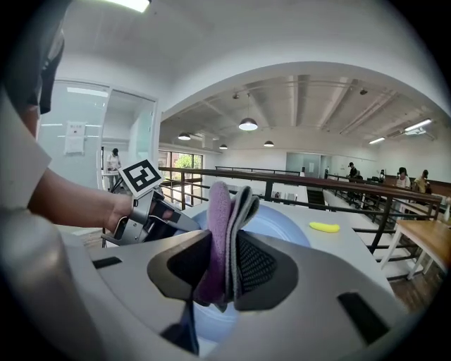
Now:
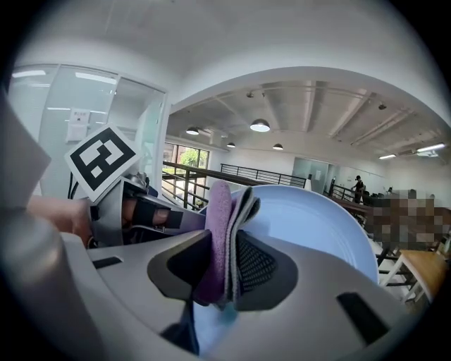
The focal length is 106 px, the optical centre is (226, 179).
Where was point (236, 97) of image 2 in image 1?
[223, 100]
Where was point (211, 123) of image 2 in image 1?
[202, 127]
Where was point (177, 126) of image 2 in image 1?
[169, 133]
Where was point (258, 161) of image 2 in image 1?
[251, 160]
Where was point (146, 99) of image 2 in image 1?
[136, 109]
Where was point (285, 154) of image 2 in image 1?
[277, 150]
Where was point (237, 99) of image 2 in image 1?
[224, 102]
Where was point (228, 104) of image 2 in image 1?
[216, 107]
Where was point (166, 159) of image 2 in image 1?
[161, 166]
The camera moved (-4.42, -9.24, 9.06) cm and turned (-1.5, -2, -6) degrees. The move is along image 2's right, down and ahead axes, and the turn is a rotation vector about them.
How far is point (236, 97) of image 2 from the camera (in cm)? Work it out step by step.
In image 1: (223, 100)
Lens distortion: too large to triangulate
Depth by eye ≈ 329.9 cm
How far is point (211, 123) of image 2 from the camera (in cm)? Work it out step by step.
In image 1: (202, 127)
Lens distortion: small
Corrected for the turn = (202, 127) rotated by (1.5, 2, 6) degrees = (211, 122)
Disparity in y = 122 - 123 = -1 px, too small to triangulate
Depth by eye ≈ 583.4 cm
